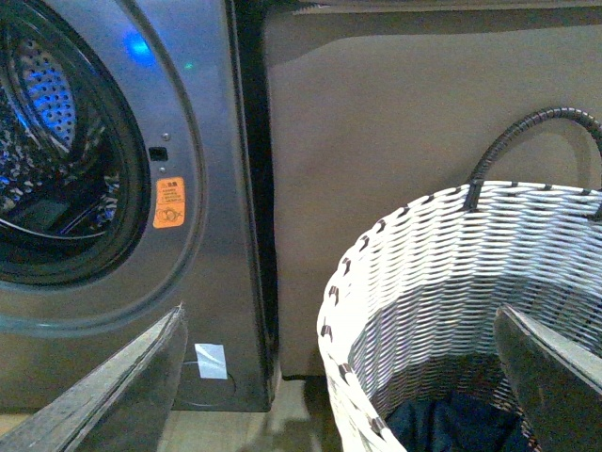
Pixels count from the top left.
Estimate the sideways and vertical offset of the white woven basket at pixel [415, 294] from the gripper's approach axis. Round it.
right: 12 cm, then down: 21 cm
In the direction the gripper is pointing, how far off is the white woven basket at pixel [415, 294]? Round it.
26 cm
